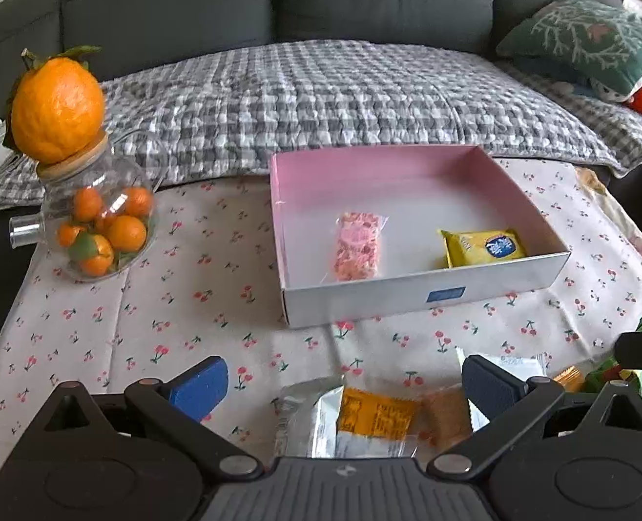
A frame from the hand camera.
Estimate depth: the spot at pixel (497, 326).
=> around 10.6 inches
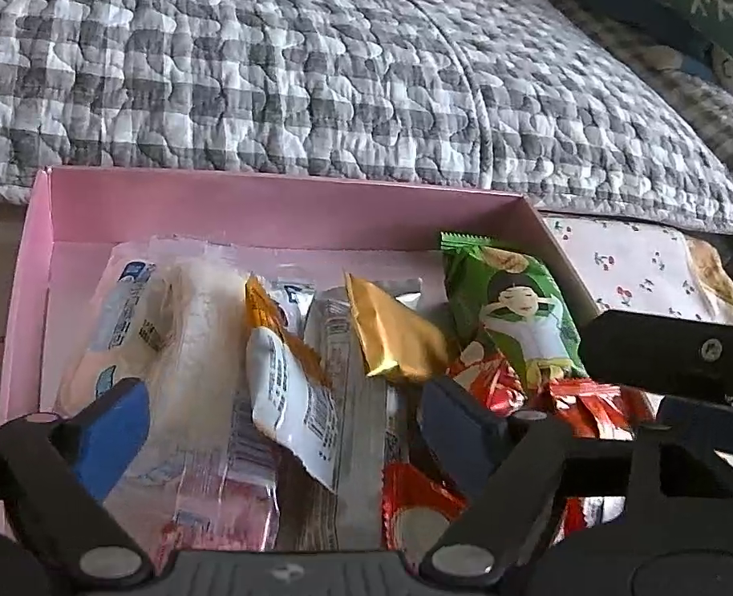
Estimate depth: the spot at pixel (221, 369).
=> around 7.2 inches
